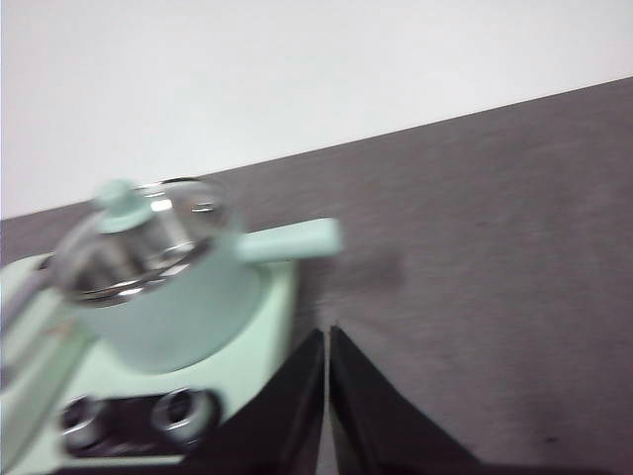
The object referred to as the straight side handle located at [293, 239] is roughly 8.5 cm long.
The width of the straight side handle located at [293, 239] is 2.8 cm.
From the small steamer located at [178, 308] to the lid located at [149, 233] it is 7.2 cm.
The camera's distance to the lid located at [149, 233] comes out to 36.1 cm.
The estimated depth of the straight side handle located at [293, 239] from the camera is 35.1 cm.
